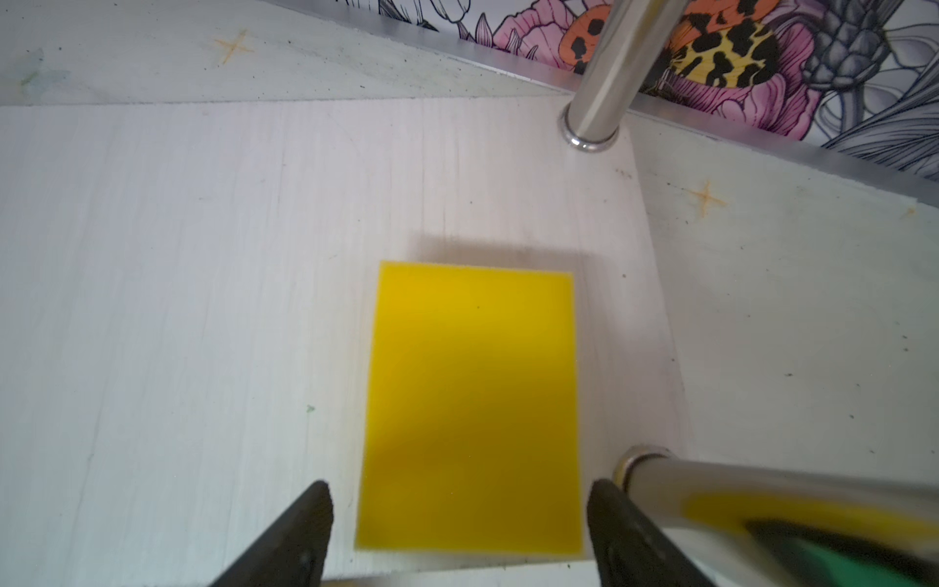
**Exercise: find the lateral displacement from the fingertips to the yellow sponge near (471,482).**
Taken left-right from the claw, the yellow sponge is located 0.4 centimetres right.

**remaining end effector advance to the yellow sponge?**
In the pointing direction, the distance still to close between the jaws and the yellow sponge is 0.8 centimetres.

